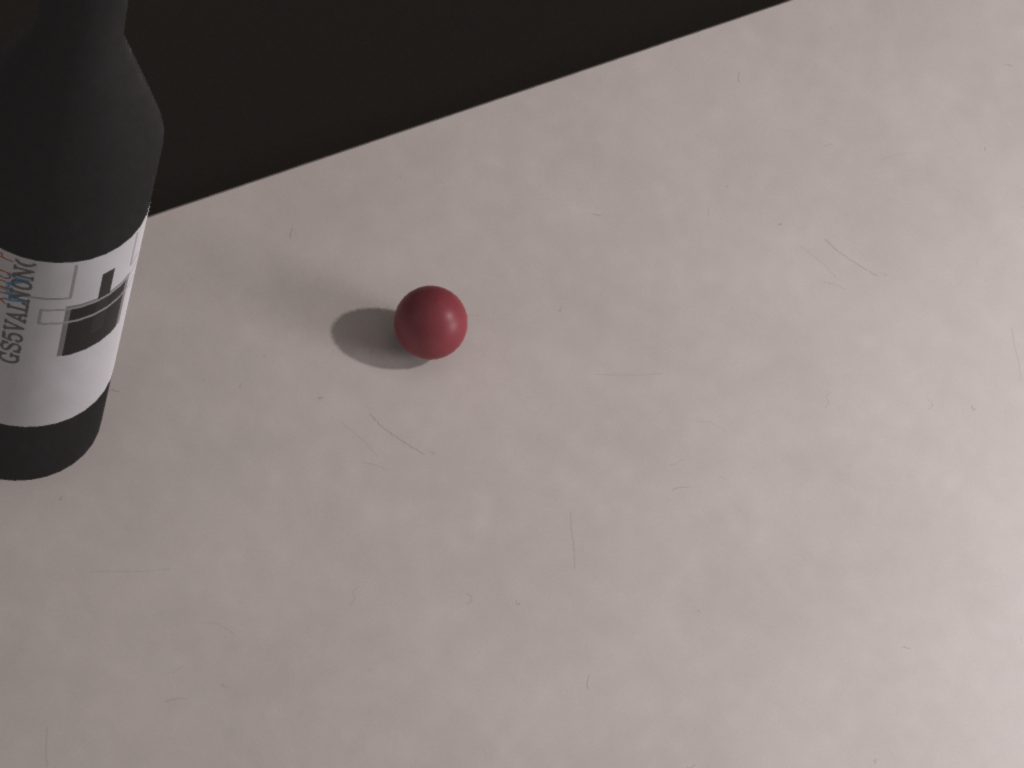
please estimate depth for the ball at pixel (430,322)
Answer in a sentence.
The depth of the ball at pixel (430,322) is 1.38 metres.

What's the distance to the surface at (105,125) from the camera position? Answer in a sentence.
The distance from the camera to the surface at (105,125) comes out to 1.16 metres.

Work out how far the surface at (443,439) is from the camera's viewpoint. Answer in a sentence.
From the viewpoint of this photo, the surface at (443,439) is 1.38 metres away.

